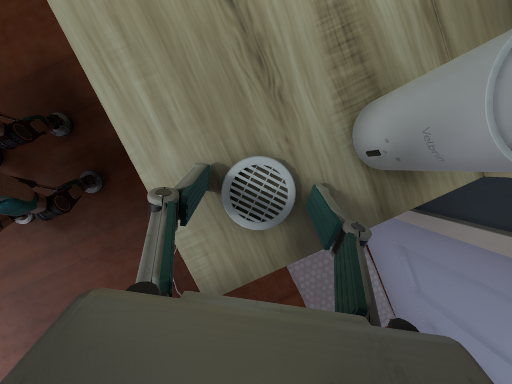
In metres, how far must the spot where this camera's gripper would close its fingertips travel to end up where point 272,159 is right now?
0.03

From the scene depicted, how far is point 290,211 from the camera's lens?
18.6 cm

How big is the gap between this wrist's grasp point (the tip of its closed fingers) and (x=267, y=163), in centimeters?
2.8

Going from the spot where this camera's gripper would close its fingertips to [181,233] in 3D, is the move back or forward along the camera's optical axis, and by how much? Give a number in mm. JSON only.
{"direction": "forward", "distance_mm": 26}

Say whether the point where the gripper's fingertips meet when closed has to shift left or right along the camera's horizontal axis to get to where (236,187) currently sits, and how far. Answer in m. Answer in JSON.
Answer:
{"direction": "left", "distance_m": 0.022}

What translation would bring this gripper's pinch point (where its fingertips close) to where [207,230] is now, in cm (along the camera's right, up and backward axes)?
(-5.0, -3.5, -2.7)

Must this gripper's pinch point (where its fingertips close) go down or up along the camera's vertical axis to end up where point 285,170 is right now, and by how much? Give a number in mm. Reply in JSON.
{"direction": "up", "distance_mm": 20}

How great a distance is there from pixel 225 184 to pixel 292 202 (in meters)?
0.06

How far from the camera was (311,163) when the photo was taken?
197 millimetres

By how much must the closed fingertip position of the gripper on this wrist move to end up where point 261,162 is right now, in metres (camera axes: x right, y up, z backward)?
(0.002, 0.027, -0.007)

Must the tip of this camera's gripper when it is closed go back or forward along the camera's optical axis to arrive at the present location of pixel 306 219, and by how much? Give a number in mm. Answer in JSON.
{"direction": "forward", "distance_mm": 31}

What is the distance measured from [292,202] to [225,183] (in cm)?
6.1

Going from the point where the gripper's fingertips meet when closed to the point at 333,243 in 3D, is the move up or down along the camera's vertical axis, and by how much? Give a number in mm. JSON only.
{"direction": "down", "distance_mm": 34}

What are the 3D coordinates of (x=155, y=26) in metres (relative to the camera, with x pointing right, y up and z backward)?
(-0.085, 0.140, -0.177)

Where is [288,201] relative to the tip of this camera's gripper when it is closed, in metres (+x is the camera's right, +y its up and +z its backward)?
(0.026, -0.007, -0.012)

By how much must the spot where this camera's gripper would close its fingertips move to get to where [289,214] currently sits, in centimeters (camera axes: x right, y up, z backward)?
(2.9, -2.0, -3.0)

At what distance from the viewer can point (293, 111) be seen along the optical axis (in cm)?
19.1

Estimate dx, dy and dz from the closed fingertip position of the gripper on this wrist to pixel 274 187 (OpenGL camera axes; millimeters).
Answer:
(13, 6, -10)

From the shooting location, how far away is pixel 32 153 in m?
0.88

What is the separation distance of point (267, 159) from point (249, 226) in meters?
0.06
